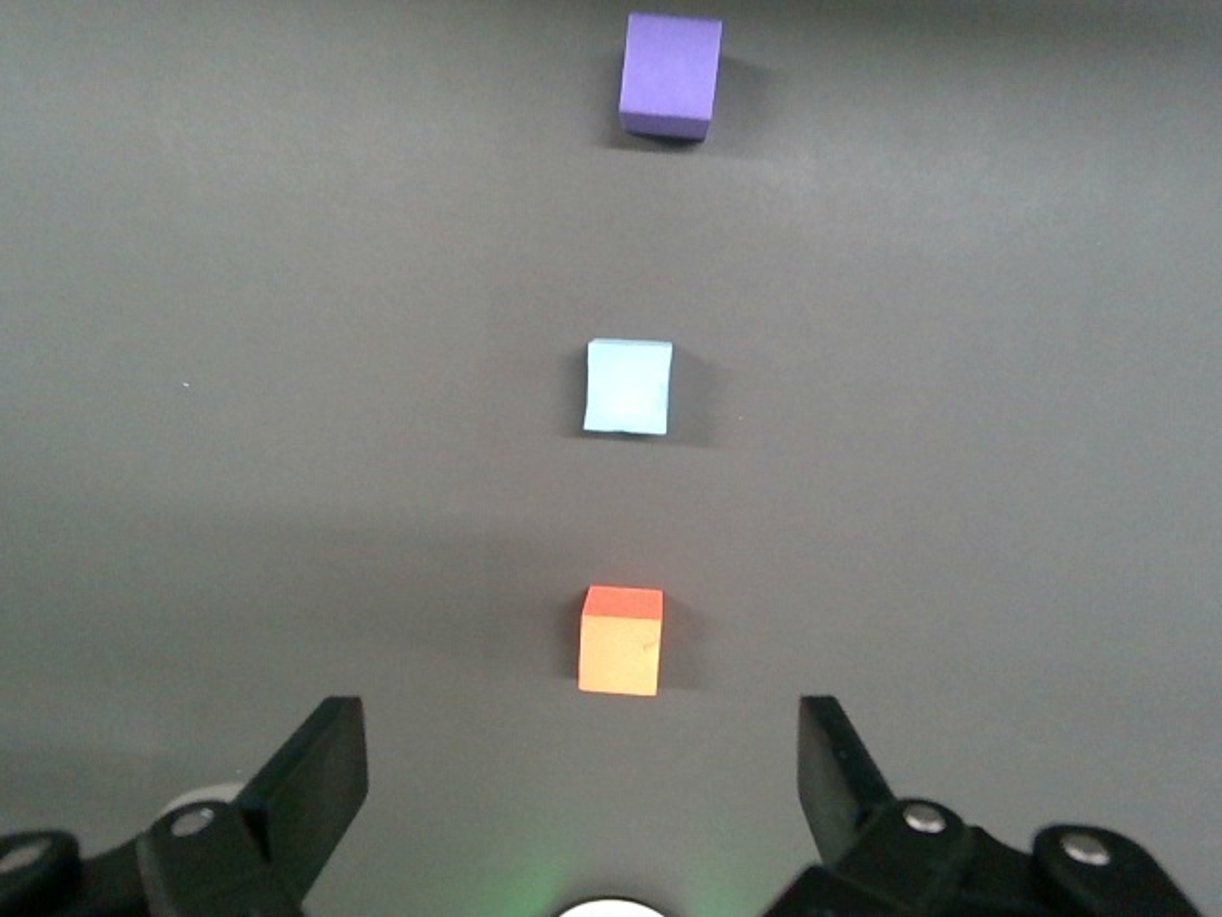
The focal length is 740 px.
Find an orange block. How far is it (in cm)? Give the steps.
Pixel: (621, 619)
Edges: (617, 692), (624, 587)
Size in the image = √((624 − 617)² + (692 − 587)²) = 105 px
Real size ≈ 8.2 cm
Distance = focal length × real size / size in the image = 740 × 8.2 / 105 = 57.8 cm
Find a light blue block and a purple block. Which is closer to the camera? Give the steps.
Light blue block: at (631, 371), depth ≈ 53.8 cm
Purple block: at (673, 52), depth ≈ 47.8 cm
Compare the depths: 47.8 < 53.8
Closer to the camera: purple block
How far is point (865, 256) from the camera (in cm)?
54.7
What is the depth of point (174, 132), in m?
0.563
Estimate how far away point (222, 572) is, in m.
0.634
